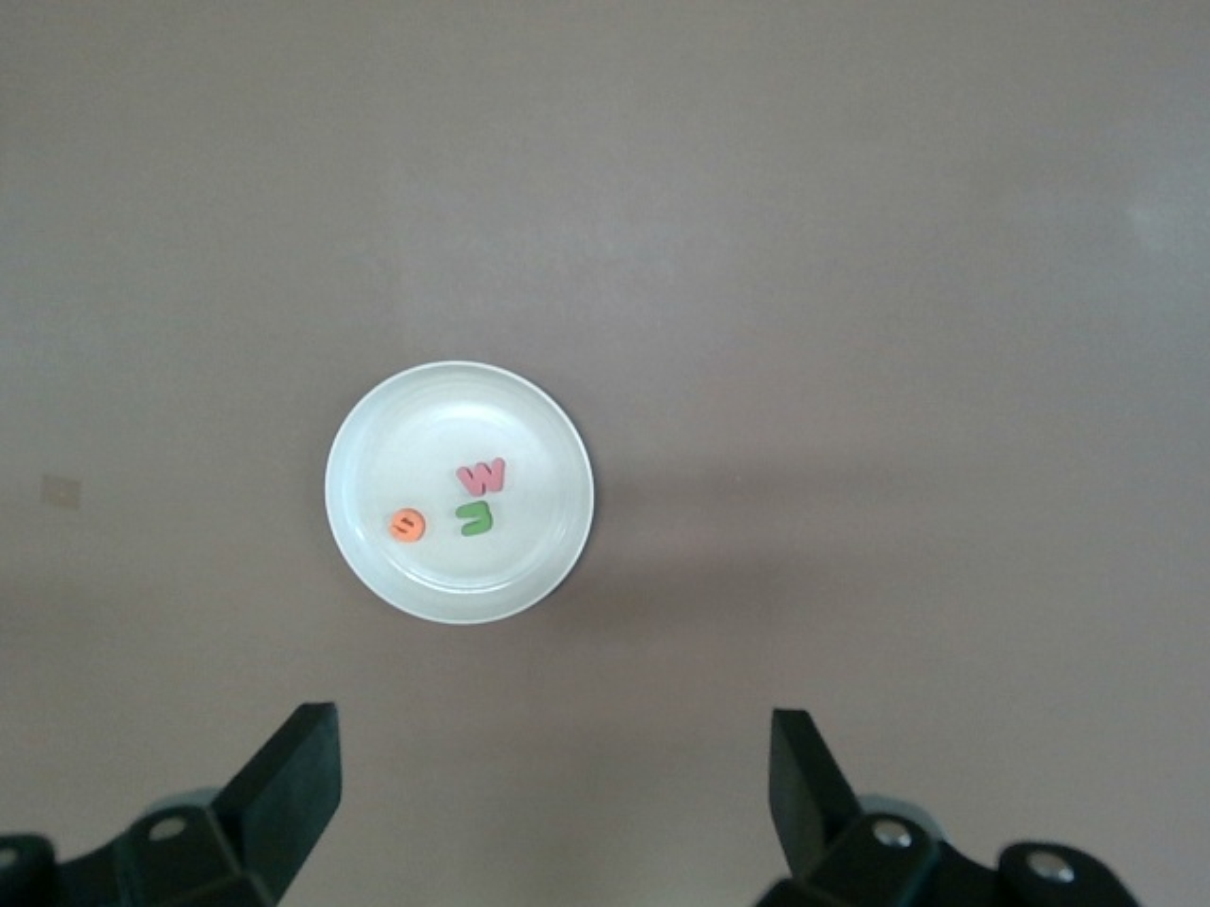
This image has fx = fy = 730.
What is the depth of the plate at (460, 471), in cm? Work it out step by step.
Physical size ≈ 19.7 cm
Opposite edges: (326, 492), (592, 492)
Size in pixels = 592 - 326 = 266 px
Depth = focal length · physical size / size in pixels = 730 · 19.7 / 266 = 54.1 cm
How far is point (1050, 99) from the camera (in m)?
0.520
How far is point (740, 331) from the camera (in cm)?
54.4
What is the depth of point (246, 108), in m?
0.524
